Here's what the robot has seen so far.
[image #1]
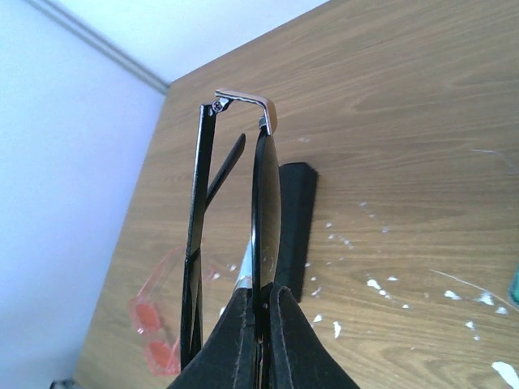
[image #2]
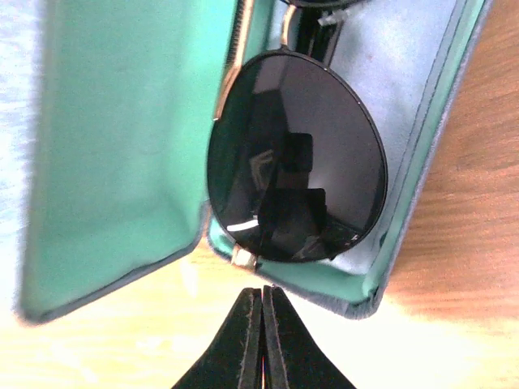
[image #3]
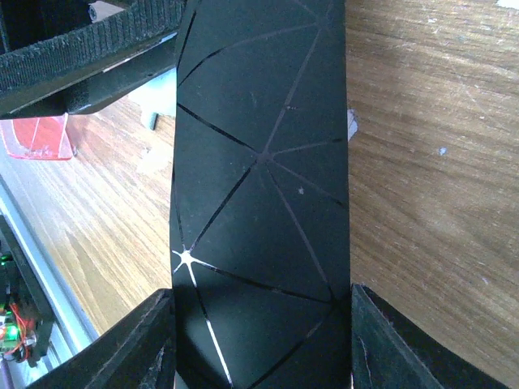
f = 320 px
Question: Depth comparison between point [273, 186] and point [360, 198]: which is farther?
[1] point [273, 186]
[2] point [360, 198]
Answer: 2

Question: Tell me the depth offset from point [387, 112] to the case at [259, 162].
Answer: -24 millimeters

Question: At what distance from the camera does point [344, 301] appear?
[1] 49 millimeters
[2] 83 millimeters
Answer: 2

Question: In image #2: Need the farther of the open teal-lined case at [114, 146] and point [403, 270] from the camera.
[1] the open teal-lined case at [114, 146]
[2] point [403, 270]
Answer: 2

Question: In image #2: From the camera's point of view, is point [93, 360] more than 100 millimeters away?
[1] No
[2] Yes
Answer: 2

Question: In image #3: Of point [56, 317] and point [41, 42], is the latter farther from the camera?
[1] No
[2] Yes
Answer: 1

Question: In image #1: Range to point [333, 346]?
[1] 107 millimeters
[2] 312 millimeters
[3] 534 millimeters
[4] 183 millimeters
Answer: 2

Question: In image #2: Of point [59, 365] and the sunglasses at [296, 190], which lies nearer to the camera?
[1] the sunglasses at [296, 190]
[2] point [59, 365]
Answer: 1

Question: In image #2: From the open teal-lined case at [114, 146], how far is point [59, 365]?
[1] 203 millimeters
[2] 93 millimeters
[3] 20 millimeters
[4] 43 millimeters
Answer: 1

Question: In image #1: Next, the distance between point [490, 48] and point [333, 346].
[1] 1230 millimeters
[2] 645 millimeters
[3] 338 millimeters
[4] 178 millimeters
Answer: 3

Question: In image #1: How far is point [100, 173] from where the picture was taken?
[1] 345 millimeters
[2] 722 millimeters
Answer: 2

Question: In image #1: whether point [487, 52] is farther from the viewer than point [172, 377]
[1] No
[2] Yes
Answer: 1

